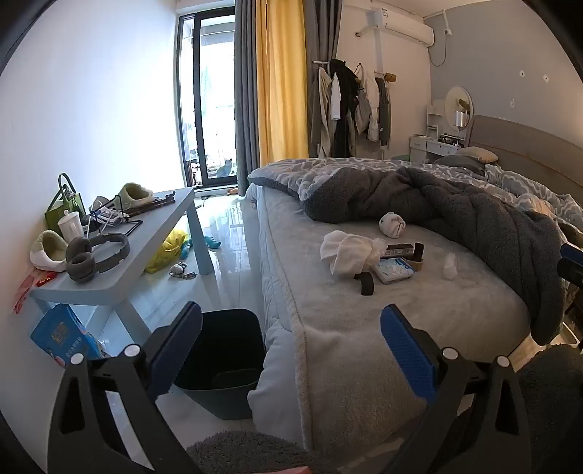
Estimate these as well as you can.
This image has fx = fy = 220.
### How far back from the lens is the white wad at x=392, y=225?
I'd estimate 20.5in.

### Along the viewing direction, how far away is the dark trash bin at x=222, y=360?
Around 24.3in.

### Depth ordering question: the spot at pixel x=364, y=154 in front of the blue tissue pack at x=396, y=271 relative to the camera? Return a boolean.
false

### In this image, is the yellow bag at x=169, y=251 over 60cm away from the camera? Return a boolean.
true

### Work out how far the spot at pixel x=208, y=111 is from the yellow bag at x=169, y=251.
Close to 67.1in.

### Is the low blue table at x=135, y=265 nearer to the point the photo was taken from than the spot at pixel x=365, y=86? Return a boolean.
true

